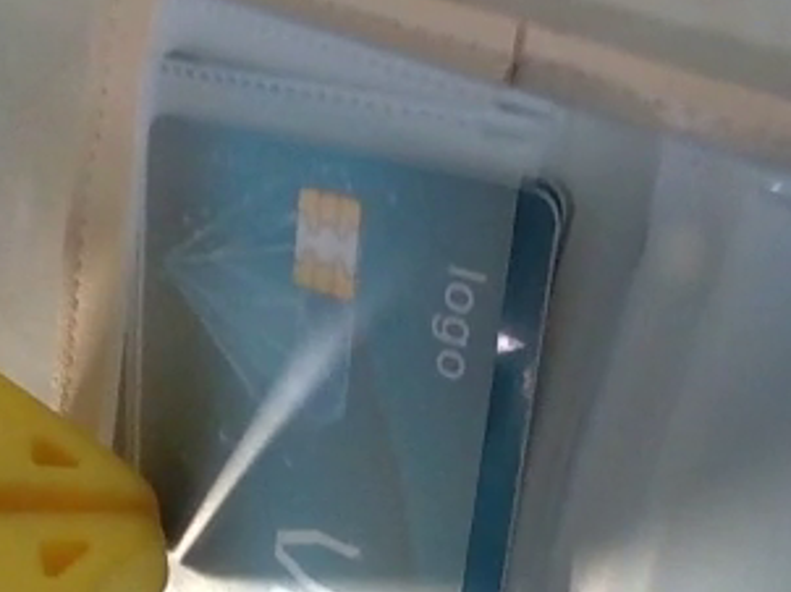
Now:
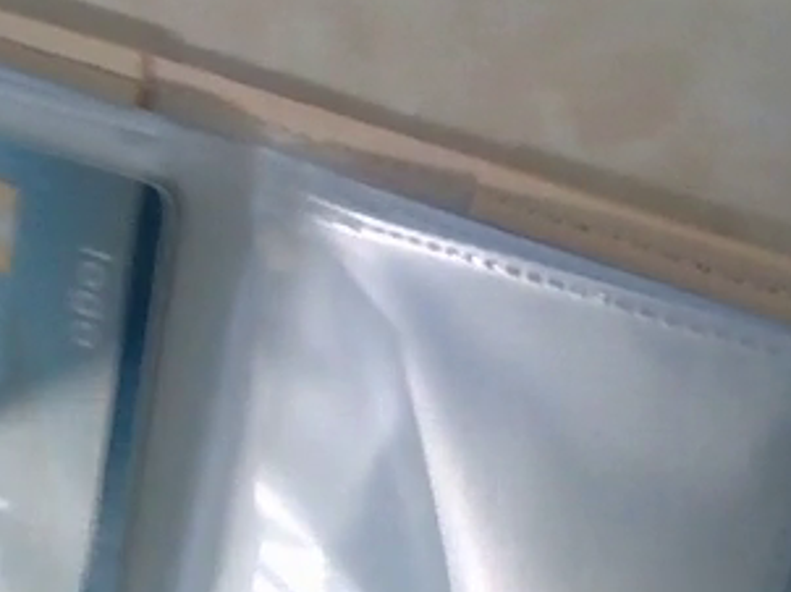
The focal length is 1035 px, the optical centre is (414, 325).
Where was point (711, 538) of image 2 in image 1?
out of view
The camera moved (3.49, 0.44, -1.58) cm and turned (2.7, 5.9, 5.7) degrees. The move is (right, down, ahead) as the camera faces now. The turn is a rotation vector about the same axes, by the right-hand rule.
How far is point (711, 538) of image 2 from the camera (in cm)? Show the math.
Match in image 1: out of view, so can't triangulate
Depth: about 9.7 cm
